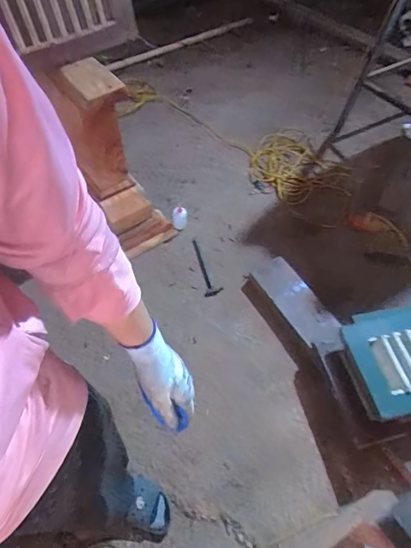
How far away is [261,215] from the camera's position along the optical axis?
1709 mm

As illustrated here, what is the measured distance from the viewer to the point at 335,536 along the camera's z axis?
1.057 m

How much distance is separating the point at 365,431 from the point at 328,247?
73.2 cm

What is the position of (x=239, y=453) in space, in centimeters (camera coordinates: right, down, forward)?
(10.1, 53.1, 122.6)

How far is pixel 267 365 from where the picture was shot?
4.444 ft

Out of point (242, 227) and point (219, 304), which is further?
point (242, 227)

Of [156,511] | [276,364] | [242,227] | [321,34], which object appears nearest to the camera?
[156,511]

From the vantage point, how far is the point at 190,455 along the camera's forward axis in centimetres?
121.4

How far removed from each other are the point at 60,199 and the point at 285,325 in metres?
1.181

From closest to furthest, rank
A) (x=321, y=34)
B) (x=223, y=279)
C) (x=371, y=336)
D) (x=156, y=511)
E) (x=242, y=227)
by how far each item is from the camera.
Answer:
1. (x=156, y=511)
2. (x=371, y=336)
3. (x=223, y=279)
4. (x=242, y=227)
5. (x=321, y=34)

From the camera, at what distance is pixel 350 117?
2166mm

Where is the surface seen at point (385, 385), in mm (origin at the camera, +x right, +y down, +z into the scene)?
(506, 315, 1169)

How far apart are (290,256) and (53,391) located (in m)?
1.358

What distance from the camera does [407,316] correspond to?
125.8 cm

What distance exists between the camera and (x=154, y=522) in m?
1.058

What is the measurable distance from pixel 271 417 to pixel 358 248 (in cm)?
74.8

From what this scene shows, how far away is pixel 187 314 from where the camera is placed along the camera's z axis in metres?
1.453

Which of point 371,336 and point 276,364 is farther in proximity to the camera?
point 276,364

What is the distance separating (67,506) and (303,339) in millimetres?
941

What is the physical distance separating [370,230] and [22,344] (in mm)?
1527

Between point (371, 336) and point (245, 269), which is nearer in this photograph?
point (371, 336)

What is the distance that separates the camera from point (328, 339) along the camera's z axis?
1.281 metres

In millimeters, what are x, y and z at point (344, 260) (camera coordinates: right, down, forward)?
(543, -53, 1628)
